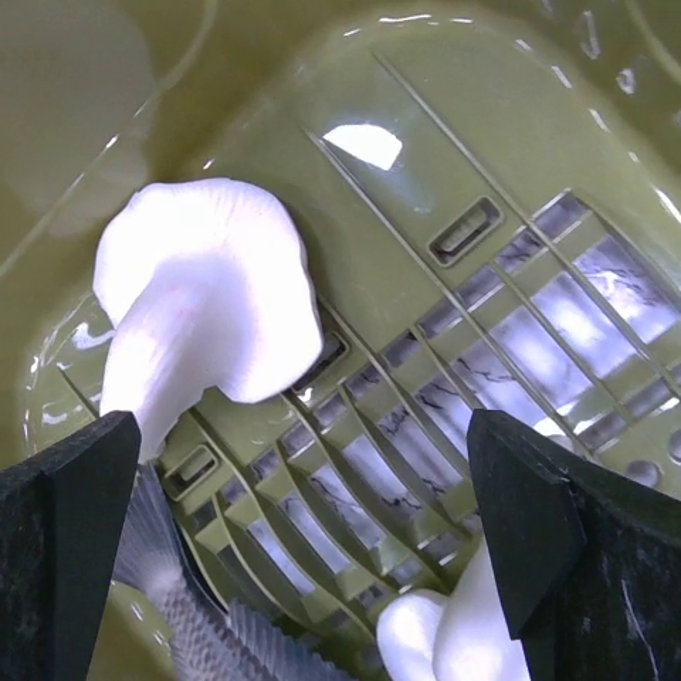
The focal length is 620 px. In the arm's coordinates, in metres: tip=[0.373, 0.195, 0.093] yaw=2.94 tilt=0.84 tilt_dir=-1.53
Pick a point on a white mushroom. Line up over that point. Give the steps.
White mushroom: at (205, 294)
Where the gripper would land: (355, 388)
Gap right in the image ≈ -0.040 m
Gap up in the image ≈ 0.031 m
Image right, in the arm's axes = (cos(yaw), sin(yaw)) = (cos(2.94), sin(2.94)) = (-0.980, 0.200)
Image up, in the arm's axes = (-sin(yaw), cos(yaw)) = (-0.200, -0.980)
Move = gap right · image right + gap up · image up = -0.040 · (-0.980, 0.200) + 0.031 · (-0.200, -0.980) = (0.033, -0.038) m
Target = tip + move = (0.373, 0.195) + (0.033, -0.038) = (0.406, 0.157) m
Distance to move = √(0.033² + (-0.038)²) = 0.050 m
Lined up to begin with (within 0.02 m)? 0.050 ≥ 0.02, so no
